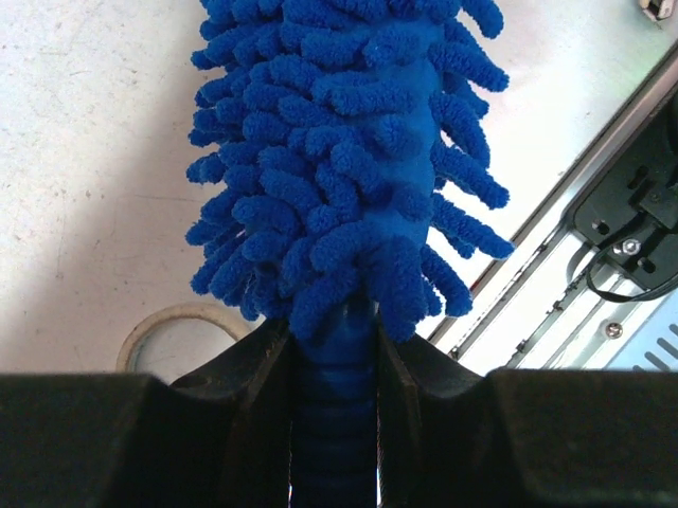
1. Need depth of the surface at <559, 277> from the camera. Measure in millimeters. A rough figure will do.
253 mm
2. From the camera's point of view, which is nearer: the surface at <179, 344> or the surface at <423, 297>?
The surface at <423, 297>
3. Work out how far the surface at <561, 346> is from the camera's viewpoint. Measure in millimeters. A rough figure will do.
253 mm
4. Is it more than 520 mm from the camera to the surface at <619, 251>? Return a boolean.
False
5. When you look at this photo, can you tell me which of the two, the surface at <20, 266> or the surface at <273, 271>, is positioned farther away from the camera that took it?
The surface at <20, 266>
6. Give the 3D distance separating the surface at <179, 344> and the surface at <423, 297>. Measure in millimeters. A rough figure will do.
206 mm
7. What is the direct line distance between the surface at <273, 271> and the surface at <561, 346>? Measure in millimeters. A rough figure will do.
215 mm
